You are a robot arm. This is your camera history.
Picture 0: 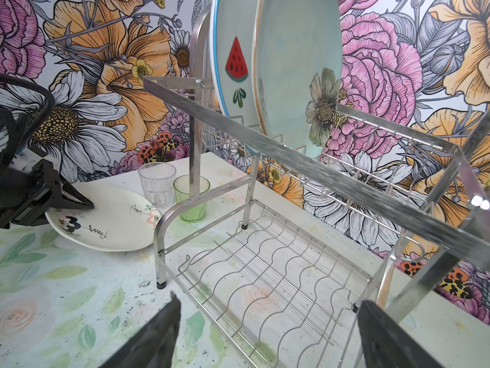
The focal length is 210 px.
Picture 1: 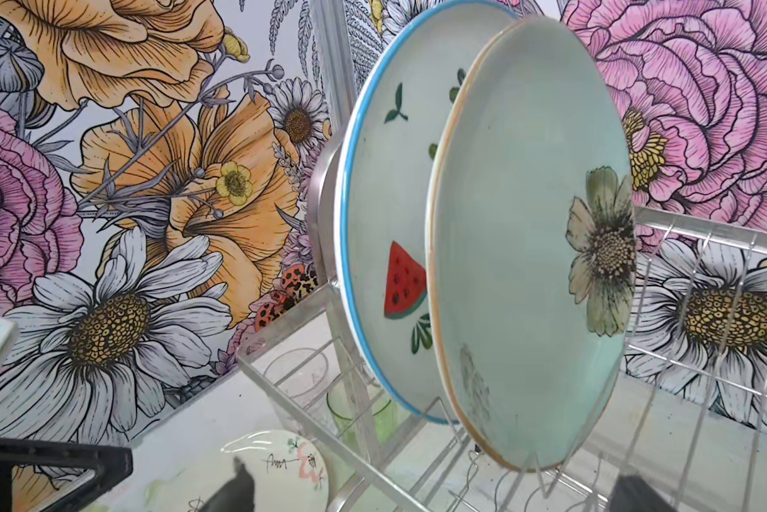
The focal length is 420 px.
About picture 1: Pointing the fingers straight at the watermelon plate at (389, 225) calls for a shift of 0.016 m to the left and 0.017 m up.
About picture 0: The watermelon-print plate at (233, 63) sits 0.203 m from the gripper's fingertips.
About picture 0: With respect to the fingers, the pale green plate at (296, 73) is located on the right.
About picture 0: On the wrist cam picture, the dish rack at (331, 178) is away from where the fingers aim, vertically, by 0.040 m up.
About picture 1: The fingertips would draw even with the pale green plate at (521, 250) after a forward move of 0.127 m.
